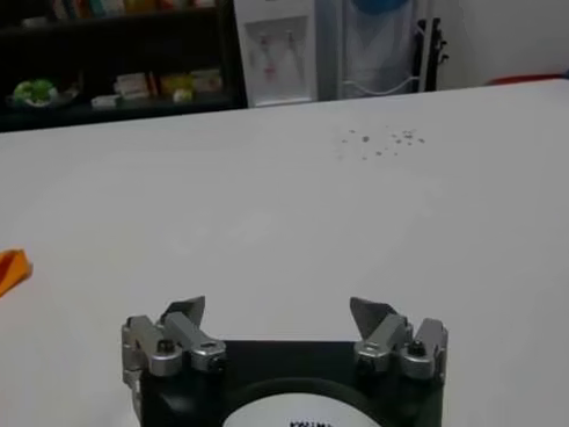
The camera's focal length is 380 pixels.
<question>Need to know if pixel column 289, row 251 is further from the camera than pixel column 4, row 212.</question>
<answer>Nope.</answer>
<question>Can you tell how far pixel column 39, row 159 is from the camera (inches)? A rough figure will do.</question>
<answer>22 inches.</answer>
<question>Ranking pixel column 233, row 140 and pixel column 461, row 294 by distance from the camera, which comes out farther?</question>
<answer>Pixel column 233, row 140.</answer>
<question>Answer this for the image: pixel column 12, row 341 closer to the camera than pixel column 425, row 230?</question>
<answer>Yep.</answer>
